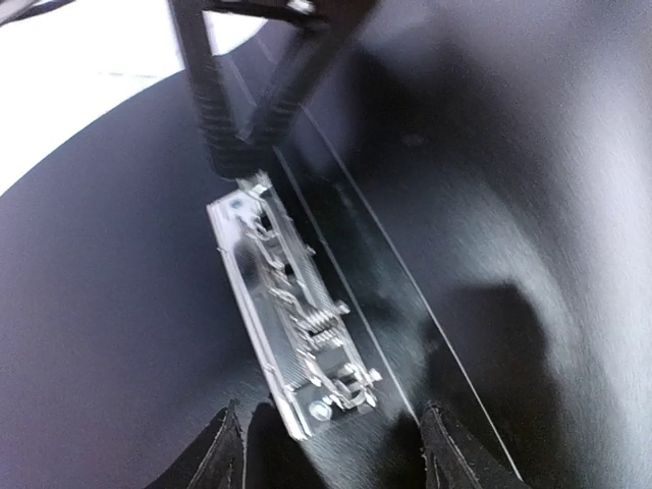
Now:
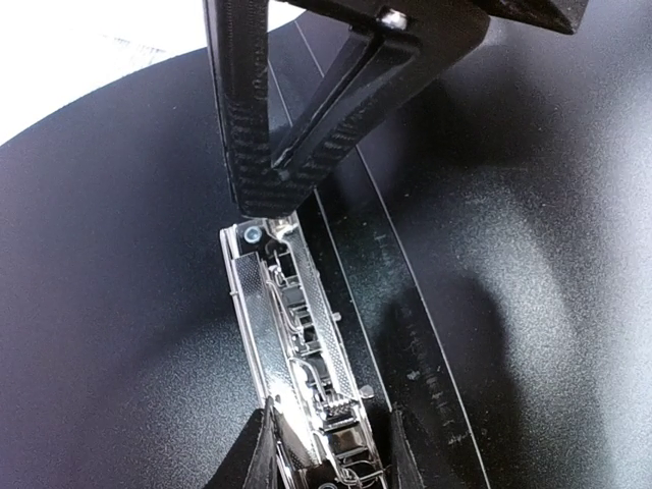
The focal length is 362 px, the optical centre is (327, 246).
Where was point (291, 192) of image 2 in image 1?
[257, 153]
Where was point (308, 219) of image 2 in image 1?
[281, 189]
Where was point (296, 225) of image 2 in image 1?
[270, 187]
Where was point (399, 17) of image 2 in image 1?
[307, 3]
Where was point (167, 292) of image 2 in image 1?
[169, 266]
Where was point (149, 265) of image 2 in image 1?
[153, 247]
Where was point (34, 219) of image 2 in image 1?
[53, 230]
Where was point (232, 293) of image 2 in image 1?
[221, 250]
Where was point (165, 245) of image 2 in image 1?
[166, 228]
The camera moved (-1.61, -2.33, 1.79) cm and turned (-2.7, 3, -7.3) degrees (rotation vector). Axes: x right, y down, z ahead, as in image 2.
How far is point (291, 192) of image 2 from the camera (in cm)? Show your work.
Match in image 1: (257, 153)
Lens distortion: small
With the camera's turn undone = (257, 153) rotated by (2.7, -3, 7.3) degrees = (250, 124)
Shift in y = 124 - 192 = -68 px
Pixels from centre = 124 - 246 = -122 px
Depth = (focal length * move down - pixels from centre * move ahead) / shift = (362 * (-2.33) - (-122) * 1.79) / (-68) = (-843.46 - (-218.38)) / (-68) = -625.08 / (-68) = 9.2 cm
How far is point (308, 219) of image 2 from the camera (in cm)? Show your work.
Match in image 1: (281, 189)
Lens distortion: small
With the camera's turn undone = (281, 189) rotated by (2.7, -3, 7.3) degrees = (270, 164)
Shift in y = 164 - 219 = -55 px
Pixels from centre = 164 - 246 = -82 px
Depth = (focal length * move down - pixels from centre * move ahead) / shift = (362 * (-2.33) - (-82) * 1.79) / (-55) = (-843.46 - (-146.78)) / (-55) = -696.68 / (-55) = 12.7 cm
